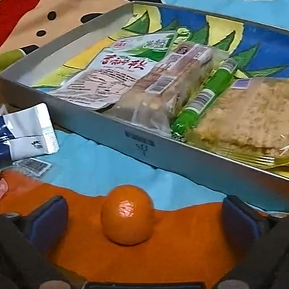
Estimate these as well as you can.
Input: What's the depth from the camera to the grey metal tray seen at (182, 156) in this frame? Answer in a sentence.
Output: The grey metal tray seen at (182, 156) sits 19.3 cm from the camera.
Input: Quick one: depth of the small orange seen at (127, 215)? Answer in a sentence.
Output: The depth of the small orange seen at (127, 215) is 15.7 cm.
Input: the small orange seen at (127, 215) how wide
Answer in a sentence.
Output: The real width of the small orange seen at (127, 215) is roughly 3.0 cm.
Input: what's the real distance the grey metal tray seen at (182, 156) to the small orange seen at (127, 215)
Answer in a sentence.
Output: The straight-line distance between the grey metal tray seen at (182, 156) and the small orange seen at (127, 215) is 5.6 cm.
